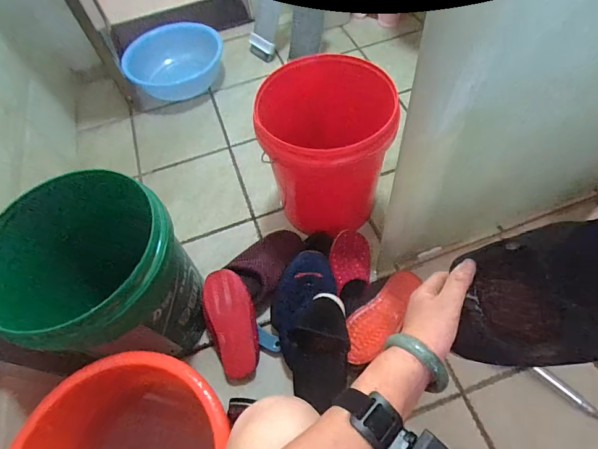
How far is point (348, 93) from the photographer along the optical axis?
819 mm

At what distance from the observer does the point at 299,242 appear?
943 mm

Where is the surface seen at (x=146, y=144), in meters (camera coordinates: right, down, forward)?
(-0.527, -0.276, 1.235)

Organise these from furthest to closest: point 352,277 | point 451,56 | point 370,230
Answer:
point 370,230
point 352,277
point 451,56

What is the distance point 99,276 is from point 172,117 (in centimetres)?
66.8

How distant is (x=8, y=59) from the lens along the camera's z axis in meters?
1.029

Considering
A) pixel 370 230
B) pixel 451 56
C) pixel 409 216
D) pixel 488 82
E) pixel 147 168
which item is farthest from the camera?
pixel 147 168

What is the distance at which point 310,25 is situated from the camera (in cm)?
125.3

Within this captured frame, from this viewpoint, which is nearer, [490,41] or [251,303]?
[490,41]

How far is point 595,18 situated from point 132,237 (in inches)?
36.96

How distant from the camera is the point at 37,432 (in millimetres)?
529

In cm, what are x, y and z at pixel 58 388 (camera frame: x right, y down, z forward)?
(-36.9, 25.1, 55.0)

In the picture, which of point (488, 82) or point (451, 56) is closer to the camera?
point (451, 56)

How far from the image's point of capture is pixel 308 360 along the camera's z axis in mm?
750

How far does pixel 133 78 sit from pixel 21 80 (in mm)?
317

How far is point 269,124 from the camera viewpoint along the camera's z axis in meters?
0.753

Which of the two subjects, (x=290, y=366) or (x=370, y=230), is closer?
(x=290, y=366)

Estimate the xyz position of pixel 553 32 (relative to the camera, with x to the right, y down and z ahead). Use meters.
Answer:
(0.317, -0.239, 0.446)

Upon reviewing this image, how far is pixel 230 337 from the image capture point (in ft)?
2.695

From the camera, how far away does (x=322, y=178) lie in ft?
2.737

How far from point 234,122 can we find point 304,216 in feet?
1.702

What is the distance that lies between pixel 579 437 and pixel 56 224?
1.110m

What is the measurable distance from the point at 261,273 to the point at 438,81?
0.576 meters
